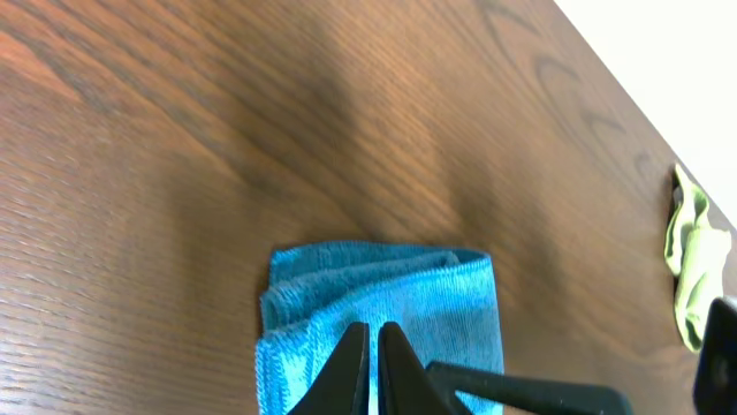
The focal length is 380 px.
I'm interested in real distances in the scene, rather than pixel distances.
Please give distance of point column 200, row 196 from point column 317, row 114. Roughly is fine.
85 mm
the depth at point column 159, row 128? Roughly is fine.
178 mm
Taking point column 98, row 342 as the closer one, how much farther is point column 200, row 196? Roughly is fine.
30 mm
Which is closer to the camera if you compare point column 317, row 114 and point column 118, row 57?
point column 118, row 57
